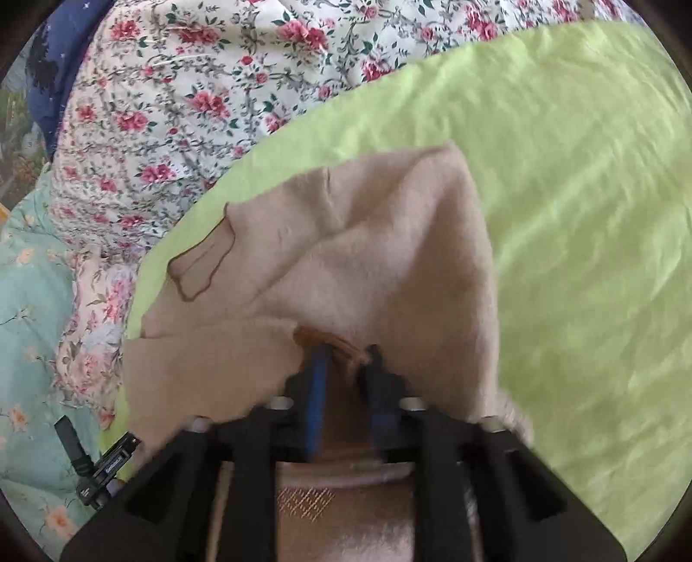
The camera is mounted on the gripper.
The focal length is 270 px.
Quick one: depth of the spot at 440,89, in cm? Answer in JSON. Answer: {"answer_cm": 17.3}
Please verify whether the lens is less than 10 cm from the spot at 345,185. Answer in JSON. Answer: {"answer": false}
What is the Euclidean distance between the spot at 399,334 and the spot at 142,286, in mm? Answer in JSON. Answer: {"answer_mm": 491}
